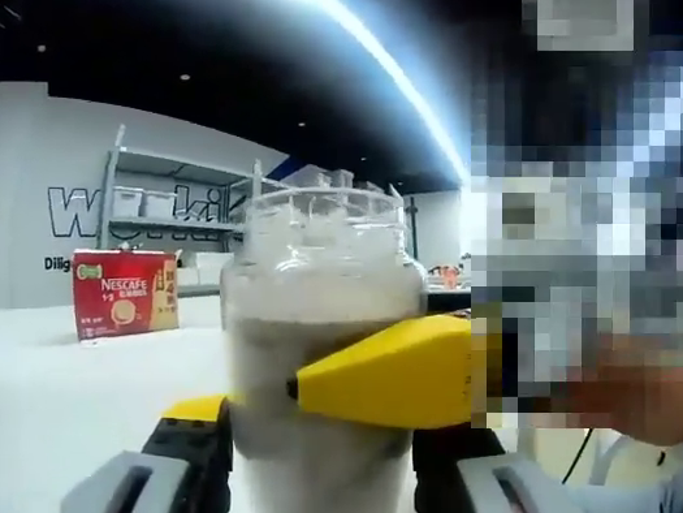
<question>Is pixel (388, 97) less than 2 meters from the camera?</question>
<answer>nope</answer>
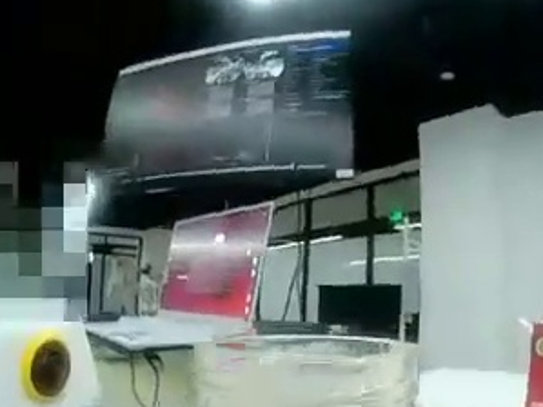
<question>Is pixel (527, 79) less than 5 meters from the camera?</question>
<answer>yep</answer>
